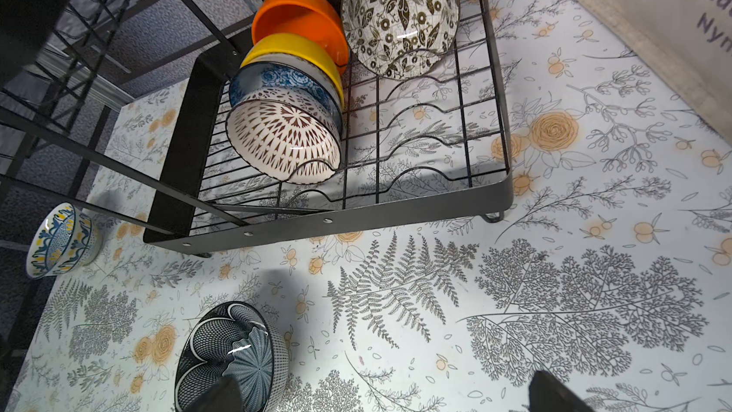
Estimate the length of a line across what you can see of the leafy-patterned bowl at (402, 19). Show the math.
Actual span: about 12.3 cm
Edge pixels: (342, 19), (458, 19)
Apparent span = 458 - 342 = 116 px
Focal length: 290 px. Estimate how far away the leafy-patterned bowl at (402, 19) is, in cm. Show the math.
Distance = focal length * actual span / apparent span = 290 * 12.3 / 116 = 30.8 cm
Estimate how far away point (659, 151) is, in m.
0.230
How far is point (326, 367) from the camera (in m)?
0.281
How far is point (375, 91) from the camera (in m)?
0.359
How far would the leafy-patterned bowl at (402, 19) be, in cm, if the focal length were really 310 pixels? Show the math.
Distance = focal length * actual span / apparent span = 310 * 12.3 / 116 = 32.9 cm
